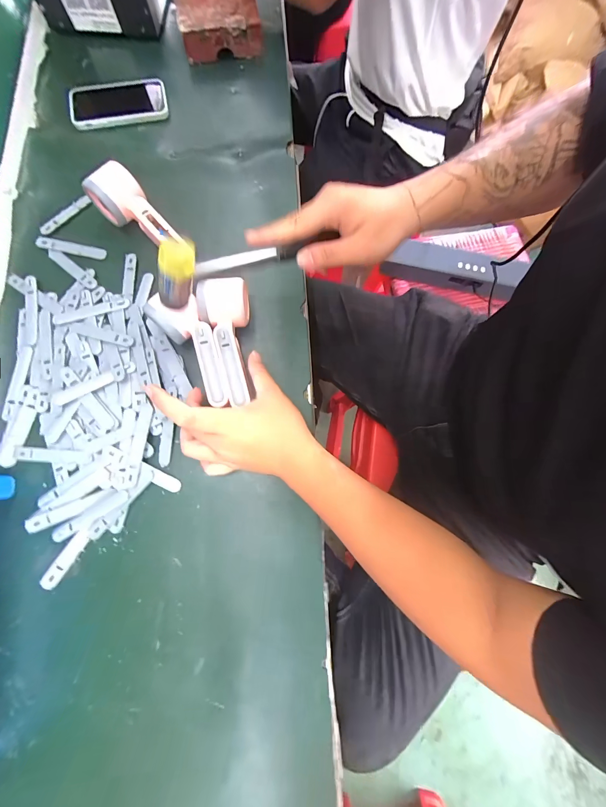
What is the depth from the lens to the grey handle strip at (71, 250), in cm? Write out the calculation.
Edge pixels: (35, 241), (106, 256)
Actual span across the line of sight ≈ 10.1 cm
Span in pixels = sqrt((106 - 35)^2 + (256 - 241)^2) = 73 px
Focal length ≈ 290 px
Depth = focal length * actual span / span in pixels = 290 * 10.1 / 73 = 40.1 cm
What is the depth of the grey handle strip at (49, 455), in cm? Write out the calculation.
Edge pixels: (15, 454), (91, 459)
Actual span across the line of sight ≈ 8.9 cm
Span in pixels = sqrt((91 - 15)^2 + (459 - 454)^2) = 76 px
Depth = focal length * actual span / span in pixels = 290 * 8.9 / 76 = 34.0 cm
